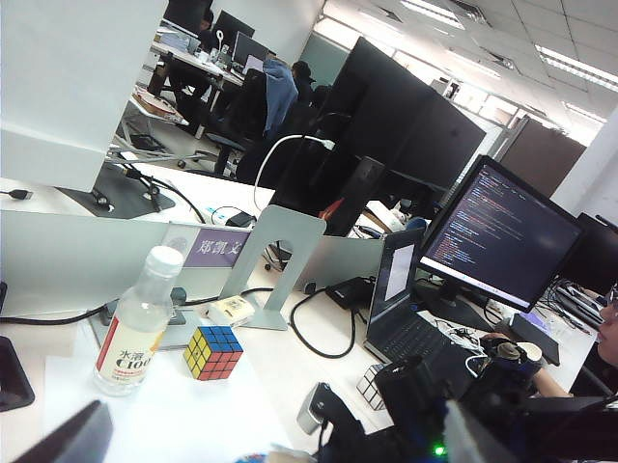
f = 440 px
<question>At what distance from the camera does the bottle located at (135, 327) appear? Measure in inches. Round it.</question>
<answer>Approximately 21 in.</answer>
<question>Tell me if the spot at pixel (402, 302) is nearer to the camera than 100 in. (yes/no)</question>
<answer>Yes</answer>
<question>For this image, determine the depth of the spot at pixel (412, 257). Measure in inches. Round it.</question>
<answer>About 49 in from the camera.</answer>
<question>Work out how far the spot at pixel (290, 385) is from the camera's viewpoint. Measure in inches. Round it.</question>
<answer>Its depth is about 30 in.</answer>
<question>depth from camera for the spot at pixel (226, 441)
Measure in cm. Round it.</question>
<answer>It's about 59 cm away.</answer>
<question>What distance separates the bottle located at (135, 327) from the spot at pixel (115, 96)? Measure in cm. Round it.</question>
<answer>About 34 cm, straight-line.</answer>
